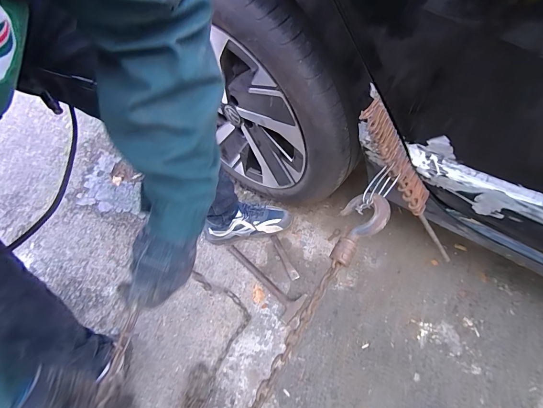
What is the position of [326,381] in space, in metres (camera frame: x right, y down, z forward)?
(0.138, 0.433, 0.736)

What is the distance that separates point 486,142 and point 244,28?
76.4cm

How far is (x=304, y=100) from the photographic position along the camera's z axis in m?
0.572

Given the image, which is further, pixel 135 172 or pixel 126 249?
pixel 135 172

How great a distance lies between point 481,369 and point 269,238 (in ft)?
2.139

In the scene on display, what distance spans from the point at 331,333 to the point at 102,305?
26.45 inches

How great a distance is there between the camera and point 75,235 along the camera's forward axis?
1111 mm

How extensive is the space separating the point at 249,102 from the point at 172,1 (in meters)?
0.492

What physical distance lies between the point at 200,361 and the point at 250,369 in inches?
5.29

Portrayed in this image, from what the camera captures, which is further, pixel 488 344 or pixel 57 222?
pixel 57 222

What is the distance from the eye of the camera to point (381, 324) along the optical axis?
78.2 centimetres

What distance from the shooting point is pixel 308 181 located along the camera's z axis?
2.588ft

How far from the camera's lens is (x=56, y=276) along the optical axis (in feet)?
3.391

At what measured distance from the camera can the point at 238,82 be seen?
27.79 inches

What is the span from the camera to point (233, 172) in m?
1.037

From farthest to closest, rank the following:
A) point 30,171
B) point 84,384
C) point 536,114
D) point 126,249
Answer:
point 30,171, point 126,249, point 536,114, point 84,384

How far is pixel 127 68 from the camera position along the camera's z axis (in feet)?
1.023

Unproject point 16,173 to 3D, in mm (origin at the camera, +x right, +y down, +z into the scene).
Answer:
(-1020, -125, 1345)

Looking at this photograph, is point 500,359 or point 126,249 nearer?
point 500,359

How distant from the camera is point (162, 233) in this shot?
38.8cm

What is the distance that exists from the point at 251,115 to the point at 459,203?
50.5 cm

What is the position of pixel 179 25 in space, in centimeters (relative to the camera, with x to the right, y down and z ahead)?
(-7.8, -15.6, 27.6)

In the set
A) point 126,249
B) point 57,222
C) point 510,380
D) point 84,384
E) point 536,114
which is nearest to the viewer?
point 84,384
